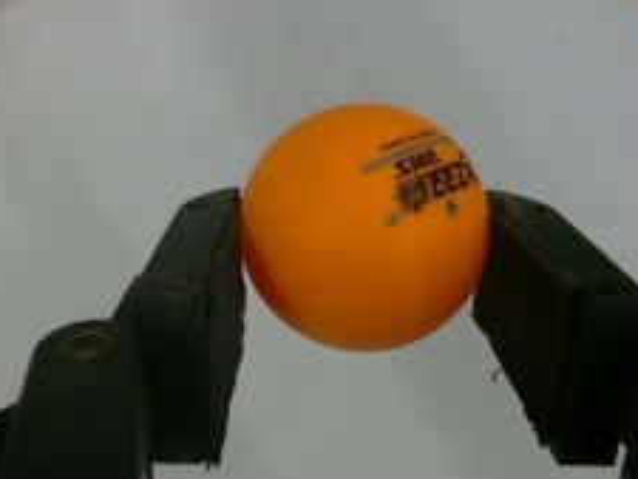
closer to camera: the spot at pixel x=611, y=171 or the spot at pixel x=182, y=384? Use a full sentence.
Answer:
In the depth comparison of the spot at pixel x=611, y=171 and the spot at pixel x=182, y=384, the closer one is the spot at pixel x=182, y=384.
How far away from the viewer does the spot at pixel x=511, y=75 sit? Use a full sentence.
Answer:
Looking through the camera, the spot at pixel x=511, y=75 is about 28.2 cm away.
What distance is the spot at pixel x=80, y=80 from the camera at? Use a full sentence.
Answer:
The camera is separated from the spot at pixel x=80, y=80 by 24.8 cm.
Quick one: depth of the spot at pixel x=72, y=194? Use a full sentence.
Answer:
The depth of the spot at pixel x=72, y=194 is 24.7 cm.
